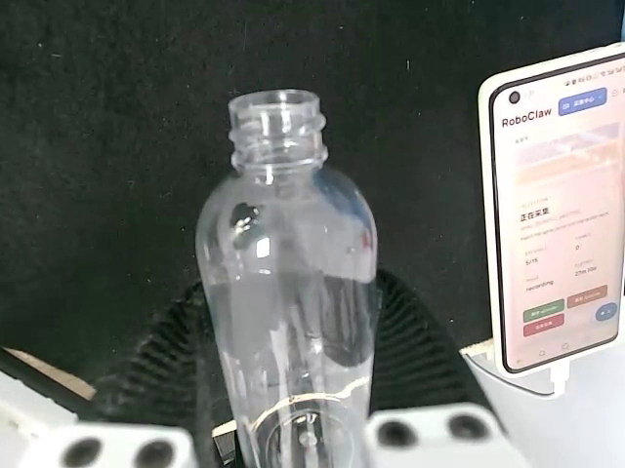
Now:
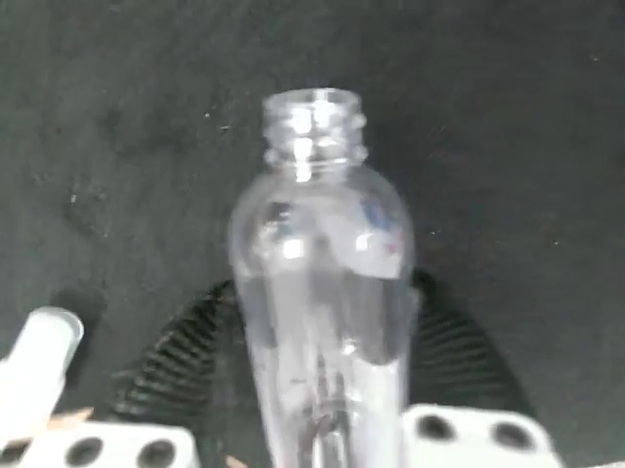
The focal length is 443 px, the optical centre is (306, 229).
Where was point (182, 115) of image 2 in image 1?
[19, 41]
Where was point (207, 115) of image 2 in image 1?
[41, 42]
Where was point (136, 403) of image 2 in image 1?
on the gripper
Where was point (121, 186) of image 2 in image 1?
out of view
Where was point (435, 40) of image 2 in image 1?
out of view
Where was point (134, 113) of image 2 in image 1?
out of view
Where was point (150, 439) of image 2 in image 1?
on the gripper
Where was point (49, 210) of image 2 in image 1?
out of view
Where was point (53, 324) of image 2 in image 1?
out of view
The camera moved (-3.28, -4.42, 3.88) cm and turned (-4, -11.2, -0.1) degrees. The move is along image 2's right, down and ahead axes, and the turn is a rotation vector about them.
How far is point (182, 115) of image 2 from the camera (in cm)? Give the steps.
Same point in image 1: (19, 41)
Lens distortion: small
Corrected for the turn = (19, 41) rotated by (4, 11.2, 0.1) degrees = (123, 24)
Shift in y = 24 − 115 = -91 px
Pixels from centre = 24 − 229 = -205 px
Depth = (focal length × move down − pixels from centre × move ahead) / shift = (443 × (-4.42) − (-205) × 3.88) / (-91) = (-1958.06 − (-795.4)) / (-91) = -1162.66 / (-91) = 12.8 cm
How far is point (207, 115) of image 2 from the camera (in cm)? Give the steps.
Same point in image 1: (41, 42)
Lens distortion: small
Corrected for the turn = (41, 42) rotated by (4, 11.2, 0.1) degrees = (142, 23)
Shift in y = 23 − 115 = -92 px
Pixels from centre = 23 − 229 = -206 px
Depth = (focal length × move down − pixels from centre × move ahead) / shift = (443 × (-4.42) − (-206) × 3.88) / (-92) = (-1958.06 − (-799.28)) / (-92) = -1158.78 / (-92) = 12.6 cm
